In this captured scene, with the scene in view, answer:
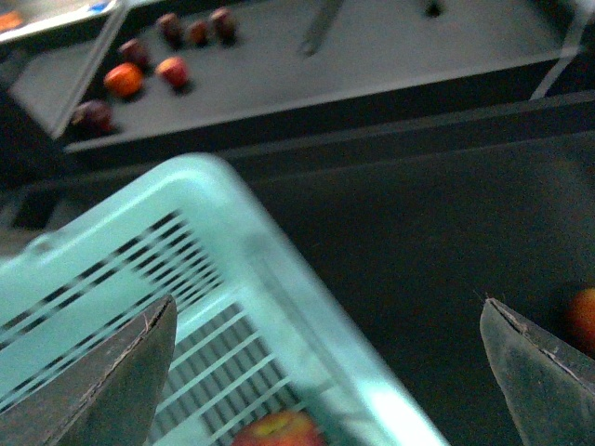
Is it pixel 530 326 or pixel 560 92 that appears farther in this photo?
pixel 560 92

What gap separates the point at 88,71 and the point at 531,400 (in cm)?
123.4

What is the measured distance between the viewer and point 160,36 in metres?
1.23

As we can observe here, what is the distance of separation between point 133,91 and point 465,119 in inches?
34.13

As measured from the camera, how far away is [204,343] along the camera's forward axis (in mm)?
405

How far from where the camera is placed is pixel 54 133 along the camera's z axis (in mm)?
879

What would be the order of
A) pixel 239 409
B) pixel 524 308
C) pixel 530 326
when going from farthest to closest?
1. pixel 524 308
2. pixel 239 409
3. pixel 530 326

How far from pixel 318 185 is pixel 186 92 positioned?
0.52 m

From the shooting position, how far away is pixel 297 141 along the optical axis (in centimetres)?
68.8

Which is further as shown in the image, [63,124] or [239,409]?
[63,124]

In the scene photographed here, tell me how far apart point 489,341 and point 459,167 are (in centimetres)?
63.1

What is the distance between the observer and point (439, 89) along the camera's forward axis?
70.3 centimetres

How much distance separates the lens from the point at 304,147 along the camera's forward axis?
0.68 m

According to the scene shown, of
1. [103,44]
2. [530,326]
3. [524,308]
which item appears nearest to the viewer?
[530,326]

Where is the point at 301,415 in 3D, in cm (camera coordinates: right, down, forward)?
(0.4, 16.9, 33.0)

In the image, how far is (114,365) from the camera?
0.07 metres

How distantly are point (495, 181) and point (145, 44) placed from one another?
115.3 centimetres

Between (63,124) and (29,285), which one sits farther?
(63,124)

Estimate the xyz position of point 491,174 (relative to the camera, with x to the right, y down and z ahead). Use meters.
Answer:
(0.337, -0.093, 0.641)

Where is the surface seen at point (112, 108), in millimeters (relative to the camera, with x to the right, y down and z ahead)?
(-514, -331, 1018)

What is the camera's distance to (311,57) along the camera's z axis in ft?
3.14

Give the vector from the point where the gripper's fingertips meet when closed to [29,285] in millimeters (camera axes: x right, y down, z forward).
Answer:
(-190, 17, 148)

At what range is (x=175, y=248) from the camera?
291 millimetres

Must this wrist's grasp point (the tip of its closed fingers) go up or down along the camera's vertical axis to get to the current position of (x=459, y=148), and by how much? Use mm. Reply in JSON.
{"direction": "up", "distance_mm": 168}

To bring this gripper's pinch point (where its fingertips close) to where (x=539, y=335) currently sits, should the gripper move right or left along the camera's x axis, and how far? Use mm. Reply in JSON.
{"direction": "right", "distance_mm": 46}

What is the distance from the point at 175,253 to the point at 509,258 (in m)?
0.48

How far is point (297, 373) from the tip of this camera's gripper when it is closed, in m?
0.28
